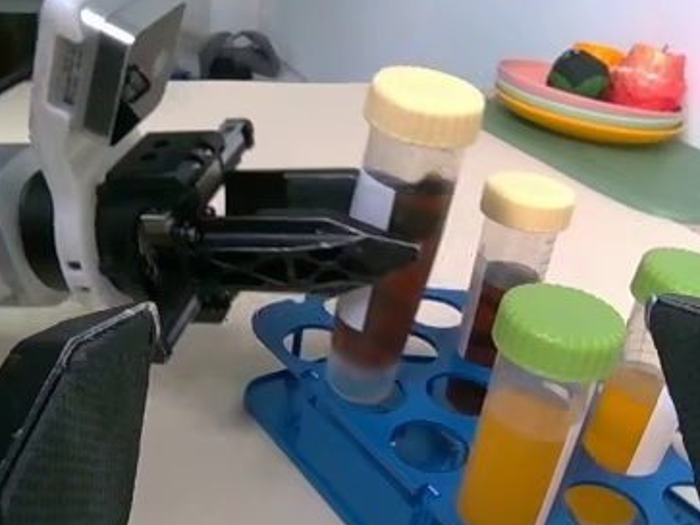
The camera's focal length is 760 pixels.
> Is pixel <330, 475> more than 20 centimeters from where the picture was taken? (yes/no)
Yes.
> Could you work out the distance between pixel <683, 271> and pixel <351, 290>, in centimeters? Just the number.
10.5
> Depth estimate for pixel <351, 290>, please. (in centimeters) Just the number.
26.0
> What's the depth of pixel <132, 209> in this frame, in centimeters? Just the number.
24.0
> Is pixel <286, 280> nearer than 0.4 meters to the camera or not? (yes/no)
Yes.
